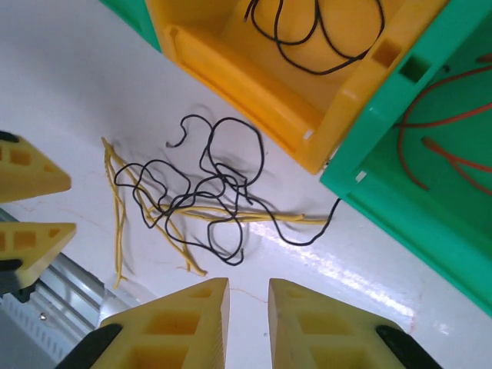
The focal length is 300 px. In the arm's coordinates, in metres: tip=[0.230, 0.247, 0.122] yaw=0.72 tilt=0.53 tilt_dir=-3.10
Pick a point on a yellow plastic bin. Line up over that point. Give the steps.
Yellow plastic bin: at (306, 111)
Spot straight below the gripper: (319, 216)
Offset right in the picture ~ -0.002 m
Offset up in the picture ~ 0.062 m
Picture right, in the arm's axes = (cos(yaw), sin(yaw)) = (cos(0.72), sin(0.72)) = (0.752, 0.659)
Picture up, in the arm's axes = (-sin(yaw), cos(yaw)) = (-0.659, 0.752)
Move = offset right * picture right + offset up * picture up = -0.002 * (0.752, 0.659) + 0.062 * (-0.659, 0.752) = (-0.042, 0.045) m
Goal = tip + move = (0.230, 0.247) + (-0.042, 0.045) = (0.188, 0.292) m
Distance to move = sqrt((-0.042)**2 + 0.045**2) = 0.062 m
Lined up before the move (within 0.02 m)? 0.062 >= 0.02, so no
